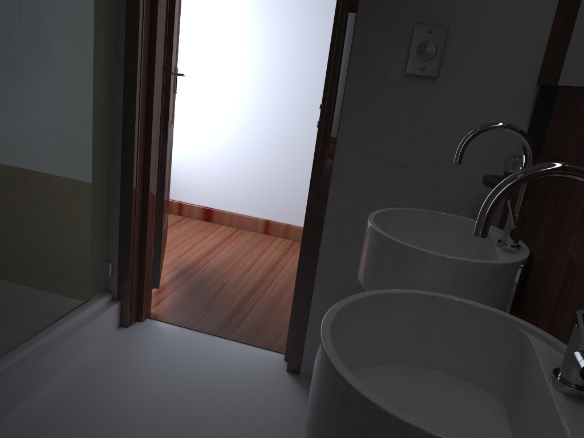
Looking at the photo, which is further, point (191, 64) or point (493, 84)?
point (191, 64)

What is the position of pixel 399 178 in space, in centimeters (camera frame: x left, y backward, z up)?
(-38, -180, 15)

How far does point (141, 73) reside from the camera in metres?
1.97

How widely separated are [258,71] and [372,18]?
6.05ft

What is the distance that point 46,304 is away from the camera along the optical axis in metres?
1.85

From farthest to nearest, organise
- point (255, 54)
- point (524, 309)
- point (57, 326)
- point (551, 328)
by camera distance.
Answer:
point (255, 54), point (57, 326), point (524, 309), point (551, 328)

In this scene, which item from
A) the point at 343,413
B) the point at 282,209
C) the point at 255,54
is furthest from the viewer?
the point at 282,209

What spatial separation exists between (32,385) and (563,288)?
1.70 m

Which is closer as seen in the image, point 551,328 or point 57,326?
point 551,328

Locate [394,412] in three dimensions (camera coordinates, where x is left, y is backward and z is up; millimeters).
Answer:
(-121, -596, -228)

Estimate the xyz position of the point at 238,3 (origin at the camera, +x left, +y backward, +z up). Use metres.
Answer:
(0.35, -3.35, 1.43)

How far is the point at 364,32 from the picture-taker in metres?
1.70

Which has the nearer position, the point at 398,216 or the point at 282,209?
the point at 398,216

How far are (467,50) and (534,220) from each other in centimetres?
65

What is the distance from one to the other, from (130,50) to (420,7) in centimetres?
108

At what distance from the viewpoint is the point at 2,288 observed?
1.63 meters

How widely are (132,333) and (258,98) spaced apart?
1879mm

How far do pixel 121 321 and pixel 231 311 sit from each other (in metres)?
0.54

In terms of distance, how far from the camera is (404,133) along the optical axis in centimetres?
175

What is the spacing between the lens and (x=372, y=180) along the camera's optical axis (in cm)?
183

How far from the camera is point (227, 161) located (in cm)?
366

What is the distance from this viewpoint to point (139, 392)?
6.17ft

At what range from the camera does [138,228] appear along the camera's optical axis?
2.19 m
